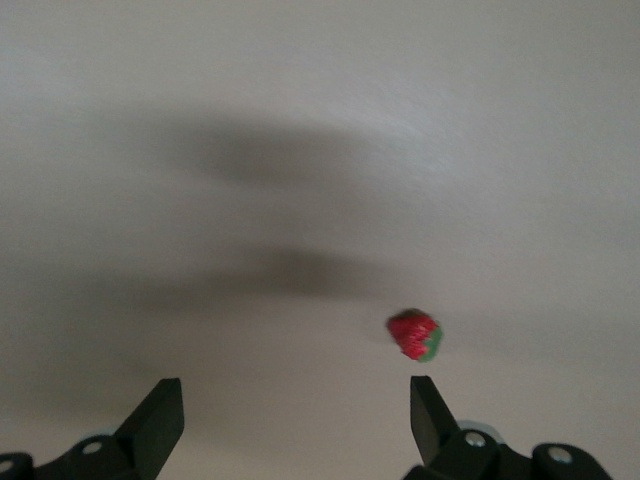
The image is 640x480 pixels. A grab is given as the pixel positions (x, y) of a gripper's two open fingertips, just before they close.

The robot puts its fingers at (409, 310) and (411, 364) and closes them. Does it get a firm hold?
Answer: Yes

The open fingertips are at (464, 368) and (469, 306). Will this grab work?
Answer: No

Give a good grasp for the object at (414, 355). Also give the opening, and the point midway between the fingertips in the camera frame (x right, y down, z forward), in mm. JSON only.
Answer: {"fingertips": [[413, 367], [418, 305]], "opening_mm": 50, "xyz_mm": [68, 70, 280]}

